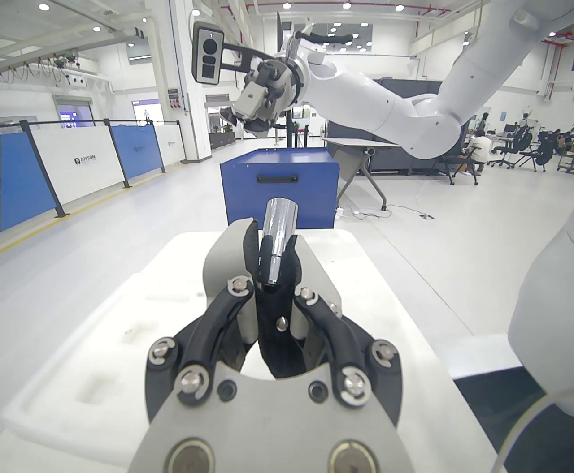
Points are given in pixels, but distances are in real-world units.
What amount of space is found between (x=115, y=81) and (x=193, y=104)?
2084 millimetres

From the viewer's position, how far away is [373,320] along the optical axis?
1.261ft

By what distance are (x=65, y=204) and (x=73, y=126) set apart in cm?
150.0

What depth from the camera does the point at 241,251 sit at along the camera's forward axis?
0.097 metres

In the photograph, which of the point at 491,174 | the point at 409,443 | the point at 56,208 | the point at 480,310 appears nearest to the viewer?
the point at 409,443

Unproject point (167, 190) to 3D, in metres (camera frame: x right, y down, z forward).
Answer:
(-1.857, -0.862, 3.662)

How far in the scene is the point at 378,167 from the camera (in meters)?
4.069

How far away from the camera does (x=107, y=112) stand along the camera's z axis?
199.22 inches

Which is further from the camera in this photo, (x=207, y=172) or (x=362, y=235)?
(x=207, y=172)

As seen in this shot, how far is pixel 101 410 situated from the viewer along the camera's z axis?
0.228 m

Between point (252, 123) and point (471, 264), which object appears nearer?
point (252, 123)

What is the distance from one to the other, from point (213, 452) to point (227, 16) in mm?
7915

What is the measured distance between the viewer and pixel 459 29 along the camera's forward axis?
4.489 meters

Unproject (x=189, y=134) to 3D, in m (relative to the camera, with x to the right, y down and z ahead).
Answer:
(-2.258, -2.836, 5.625)

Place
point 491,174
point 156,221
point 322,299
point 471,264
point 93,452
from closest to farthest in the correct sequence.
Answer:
point 322,299, point 93,452, point 471,264, point 156,221, point 491,174

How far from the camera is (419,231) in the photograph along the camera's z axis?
2072mm

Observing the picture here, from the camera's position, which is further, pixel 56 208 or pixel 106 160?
pixel 106 160

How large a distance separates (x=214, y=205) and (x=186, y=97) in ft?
12.450

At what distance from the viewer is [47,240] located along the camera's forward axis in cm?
209.9

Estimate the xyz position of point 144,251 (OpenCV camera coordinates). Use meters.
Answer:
(-1.134, 0.096, 1.845)

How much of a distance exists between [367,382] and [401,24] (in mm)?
8396

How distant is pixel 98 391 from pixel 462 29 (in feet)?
26.833

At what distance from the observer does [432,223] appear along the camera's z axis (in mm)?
2220
